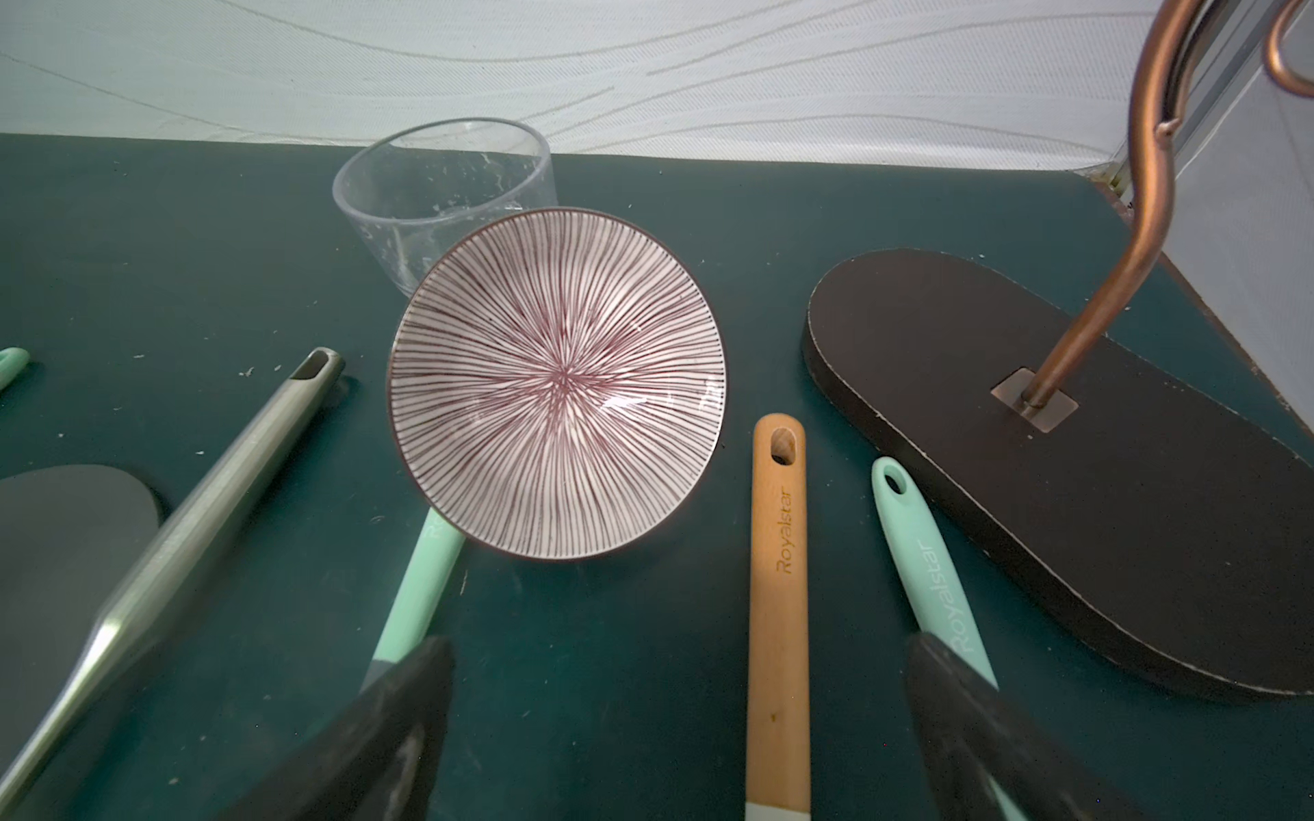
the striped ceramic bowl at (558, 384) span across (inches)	4.6
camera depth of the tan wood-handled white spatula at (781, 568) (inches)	6.4
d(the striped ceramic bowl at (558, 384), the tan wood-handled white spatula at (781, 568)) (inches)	4.1
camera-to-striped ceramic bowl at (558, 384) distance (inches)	7.0
